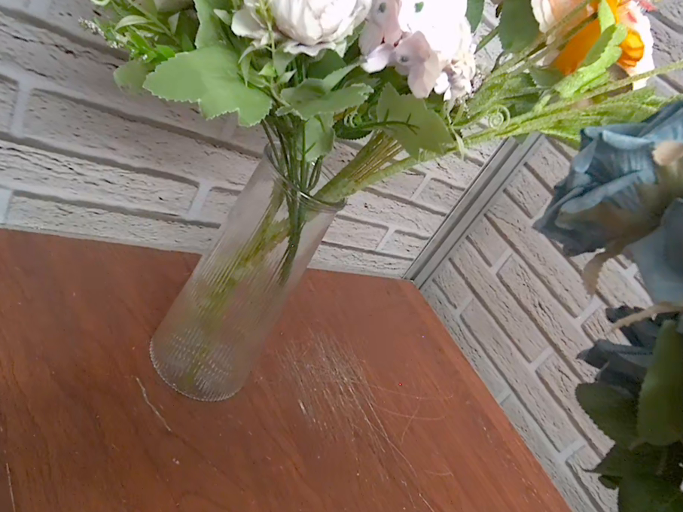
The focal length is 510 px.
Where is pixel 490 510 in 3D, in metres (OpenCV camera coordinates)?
(0.168, 0.267, 0.528)

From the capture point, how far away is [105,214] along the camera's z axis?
0.536m

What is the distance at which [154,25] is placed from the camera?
28.9 centimetres

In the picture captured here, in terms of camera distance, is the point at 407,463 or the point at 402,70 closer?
the point at 402,70

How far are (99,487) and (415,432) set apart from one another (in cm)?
33.5

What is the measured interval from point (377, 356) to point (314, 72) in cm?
41.0

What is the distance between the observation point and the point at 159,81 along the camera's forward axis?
272mm

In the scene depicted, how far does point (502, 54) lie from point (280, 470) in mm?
345

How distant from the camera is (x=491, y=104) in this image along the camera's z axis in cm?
34.1

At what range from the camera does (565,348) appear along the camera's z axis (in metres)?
0.698

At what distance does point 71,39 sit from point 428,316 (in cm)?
54.9

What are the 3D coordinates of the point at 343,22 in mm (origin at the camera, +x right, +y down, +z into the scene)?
(2, -99, 251)

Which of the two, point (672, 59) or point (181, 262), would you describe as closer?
point (181, 262)

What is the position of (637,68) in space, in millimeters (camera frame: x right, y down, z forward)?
(197, -114, 339)

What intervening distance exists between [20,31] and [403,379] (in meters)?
0.477

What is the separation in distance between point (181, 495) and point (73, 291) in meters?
0.195

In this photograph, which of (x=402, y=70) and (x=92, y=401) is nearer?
(x=402, y=70)

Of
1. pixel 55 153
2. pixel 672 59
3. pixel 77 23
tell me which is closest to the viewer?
pixel 77 23

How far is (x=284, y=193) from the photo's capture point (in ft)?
1.196

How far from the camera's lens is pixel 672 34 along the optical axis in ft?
2.132

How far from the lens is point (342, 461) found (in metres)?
0.466

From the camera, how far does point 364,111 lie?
33.0 centimetres

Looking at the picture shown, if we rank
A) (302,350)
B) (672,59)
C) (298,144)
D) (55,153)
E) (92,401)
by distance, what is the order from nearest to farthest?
(298,144)
(92,401)
(55,153)
(302,350)
(672,59)
